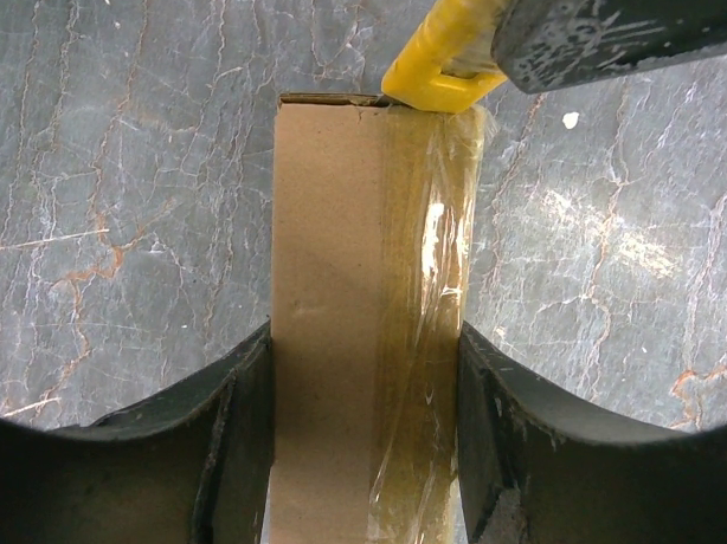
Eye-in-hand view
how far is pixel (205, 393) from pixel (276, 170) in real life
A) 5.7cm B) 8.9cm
A
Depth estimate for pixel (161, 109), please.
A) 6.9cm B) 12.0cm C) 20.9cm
C
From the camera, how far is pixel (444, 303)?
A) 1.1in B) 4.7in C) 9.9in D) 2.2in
B
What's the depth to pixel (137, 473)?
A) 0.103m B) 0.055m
B
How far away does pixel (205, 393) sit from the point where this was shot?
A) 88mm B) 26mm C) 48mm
A
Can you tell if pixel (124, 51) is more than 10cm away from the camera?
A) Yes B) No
A
